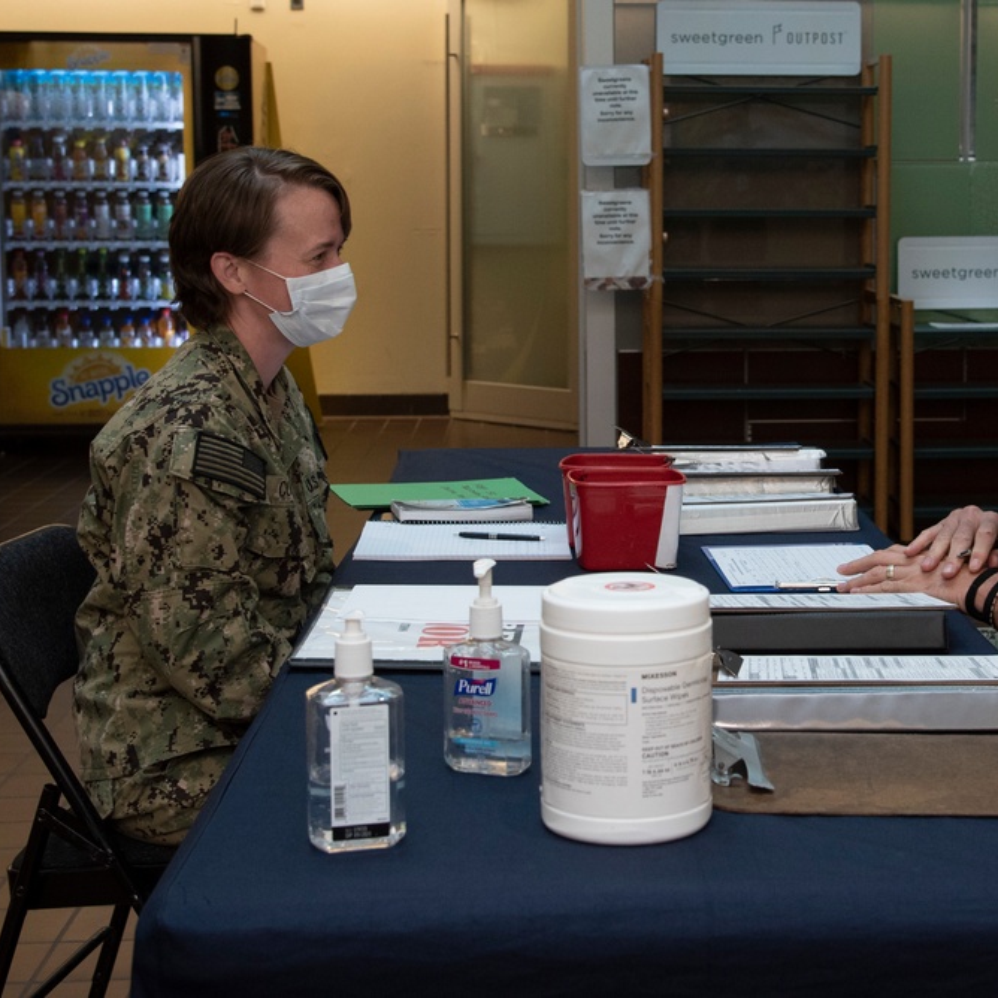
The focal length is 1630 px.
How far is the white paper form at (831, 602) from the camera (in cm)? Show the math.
Endpoints: (709, 602), (943, 601)
Actual size ≈ 29.4 cm
Size in pixels = sqrt((943 - 709)^2 + (602 - 601)^2) = 234 px
Depth = focal length * actual size / size in pixels = 1630 * 29.4 / 234 = 204.8 cm
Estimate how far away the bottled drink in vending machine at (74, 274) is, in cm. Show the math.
Endpoints: (75, 249), (73, 300)
Actual size ≈ 30.1 cm
Size in pixels = sqrt((75 - 73)^2 + (300 - 249)^2) = 51 px
Depth = focal length * actual size / size in pixels = 1630 * 30.1 / 51 = 962.0 cm
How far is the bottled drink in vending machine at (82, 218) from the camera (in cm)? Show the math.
Endpoints: (80, 190), (83, 239)
Actual size ≈ 28.8 cm
Size in pixels = sqrt((83 - 80)^2 + (239 - 190)^2) = 49 px
Depth = focal length * actual size / size in pixels = 1630 * 28.8 / 49 = 958.0 cm
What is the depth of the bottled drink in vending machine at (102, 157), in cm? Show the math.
Endpoints: (102, 134), (104, 181)
Actual size ≈ 27.4 cm
Size in pixels = sqrt((104 - 102)^2 + (181 - 134)^2) = 47 px
Depth = focal length * actual size / size in pixels = 1630 * 27.4 / 47 = 950.3 cm
